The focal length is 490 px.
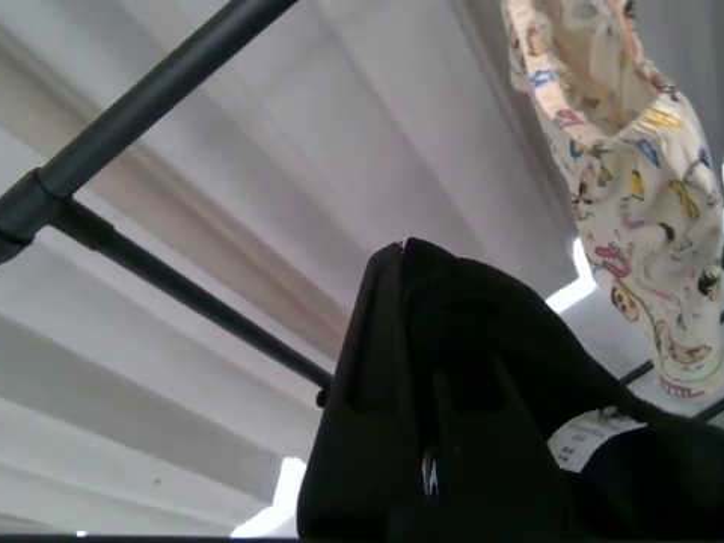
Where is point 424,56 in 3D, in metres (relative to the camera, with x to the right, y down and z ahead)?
(0.108, -0.372, 0.852)

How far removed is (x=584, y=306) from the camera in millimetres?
1219

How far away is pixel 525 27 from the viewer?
38.4 centimetres

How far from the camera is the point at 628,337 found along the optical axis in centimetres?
113.1

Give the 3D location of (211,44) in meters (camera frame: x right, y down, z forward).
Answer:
(-0.085, -0.129, 0.279)

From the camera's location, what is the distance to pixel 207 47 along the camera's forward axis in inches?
10.99

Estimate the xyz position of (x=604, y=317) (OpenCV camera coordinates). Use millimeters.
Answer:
(586, 113, 1188)

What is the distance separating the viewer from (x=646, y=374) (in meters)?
1.08

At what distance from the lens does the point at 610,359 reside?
1.13 metres

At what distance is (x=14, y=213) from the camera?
30.8 cm

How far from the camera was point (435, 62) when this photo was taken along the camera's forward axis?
86.7cm

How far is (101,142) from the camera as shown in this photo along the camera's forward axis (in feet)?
0.96
